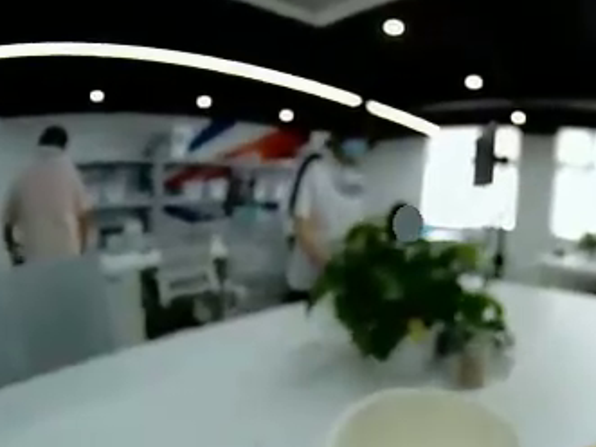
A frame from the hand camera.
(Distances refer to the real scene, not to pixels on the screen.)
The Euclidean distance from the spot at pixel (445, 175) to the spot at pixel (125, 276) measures 5.23 meters.
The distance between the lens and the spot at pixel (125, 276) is 2.55 meters.
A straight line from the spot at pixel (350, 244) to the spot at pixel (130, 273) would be 2.25 meters long.
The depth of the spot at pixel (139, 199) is 4.93 meters.
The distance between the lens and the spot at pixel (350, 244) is 0.79 meters.
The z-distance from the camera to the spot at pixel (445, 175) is 6.10 meters.
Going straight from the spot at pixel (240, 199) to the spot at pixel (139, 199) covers 1.55 meters.
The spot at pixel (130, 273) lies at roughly 2.58 meters from the camera.
